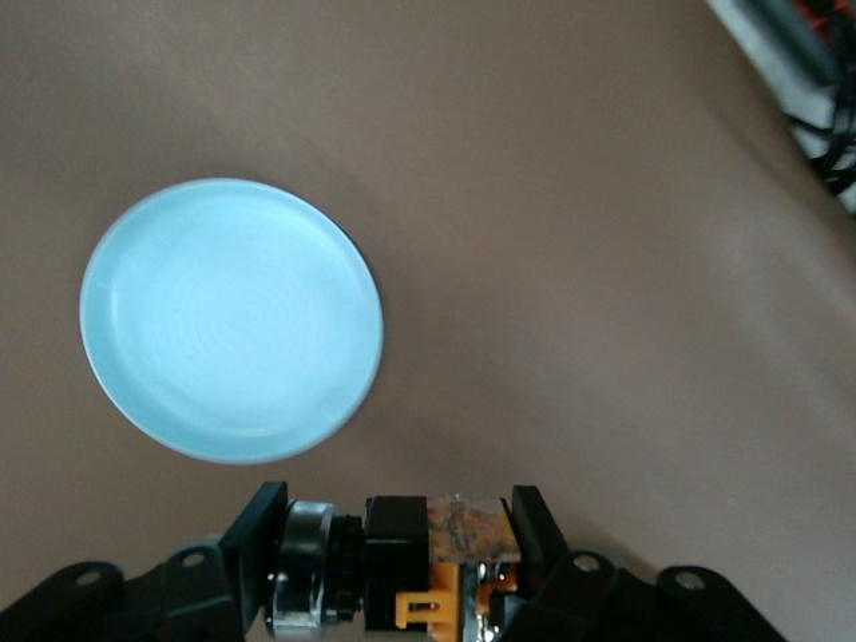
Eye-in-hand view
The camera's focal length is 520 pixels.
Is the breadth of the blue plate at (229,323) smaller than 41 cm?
yes
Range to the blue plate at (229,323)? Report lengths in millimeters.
341 mm
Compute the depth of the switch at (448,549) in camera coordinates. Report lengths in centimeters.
13.2 cm
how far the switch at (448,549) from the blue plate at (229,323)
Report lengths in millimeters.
257 mm
